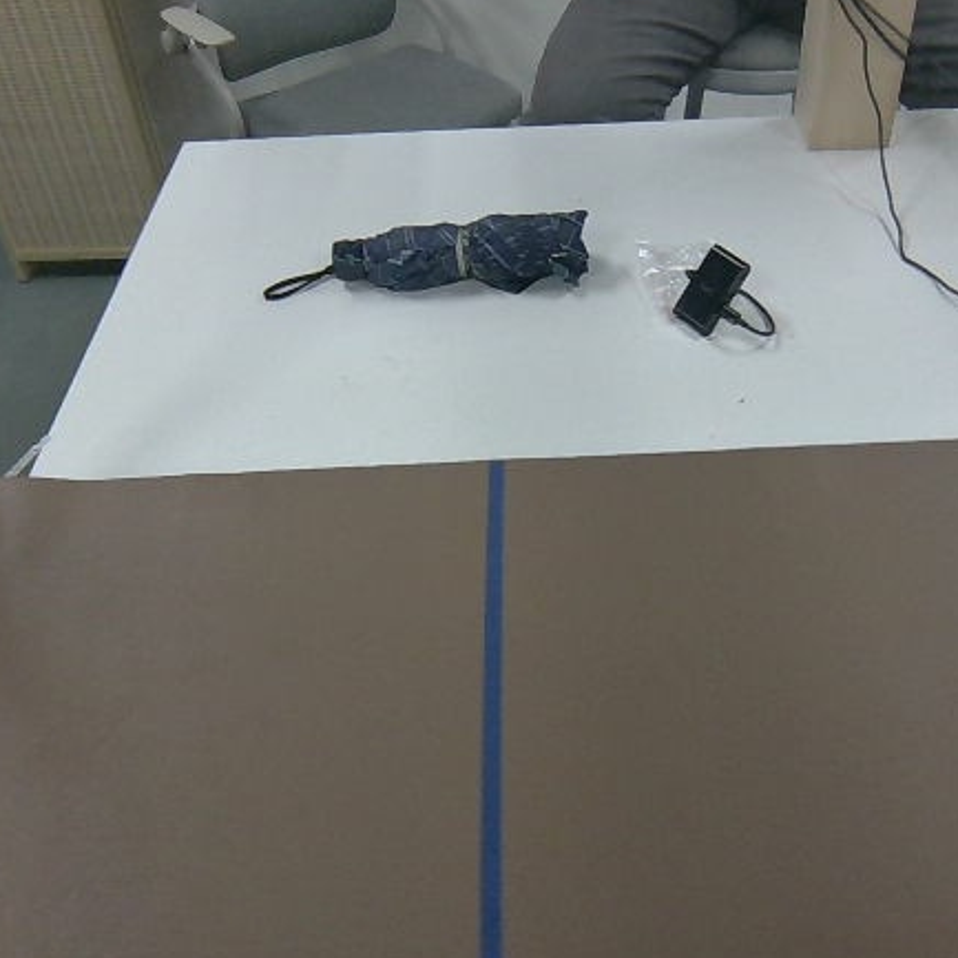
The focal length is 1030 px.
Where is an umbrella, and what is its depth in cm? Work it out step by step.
Location: (509, 253)
Opposite edges: (423, 225), (426, 287)
Span in pixels = √((426 - 423)² + (287 - 225)²) = 62 px
True span ≈ 5.8 cm
Depth = focal length · true span / span in pixels = 1030 · 5.8 / 62 = 96.4 cm
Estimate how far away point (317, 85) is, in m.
2.063
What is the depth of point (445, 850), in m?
0.493
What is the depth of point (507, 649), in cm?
57.3
